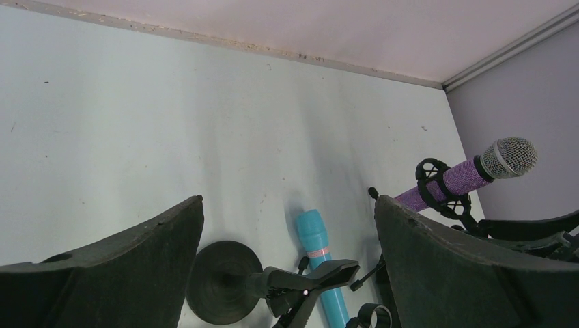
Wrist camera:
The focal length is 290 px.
The gap from the gripper tips to the light-blue microphone located at column 312, row 232 is around 0.323 meters.
Looking down the gripper's axis, the fingertips are behind the clip stand located at column 230, row 283 by 0.052 meters.
Compared with the jaws, the clip stand located at column 230, row 283 is off to the left.
